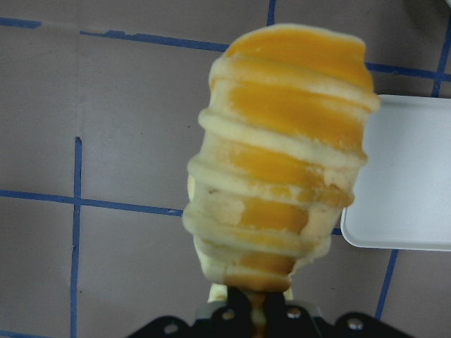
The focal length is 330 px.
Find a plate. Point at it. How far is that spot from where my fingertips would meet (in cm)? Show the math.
Where the fingertips would meet: pixel (251, 286), depth: about 16.0 cm
Plate: pixel (399, 210), depth: about 48.4 cm
Ahead = object depth - fingertip depth = 48.4 - 16.0 = 32.4 cm
Right of the fingertips: about 24.4 cm
Down from the fingertips: about 0.4 cm
Distance = sqrt(ahead^2 + right^2 + down^2) = sqrt(32.4^2 + 24.4^2 + 0.4^2) = 40.6 cm
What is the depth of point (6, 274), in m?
0.510
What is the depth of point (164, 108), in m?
0.454
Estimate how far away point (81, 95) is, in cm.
45.0
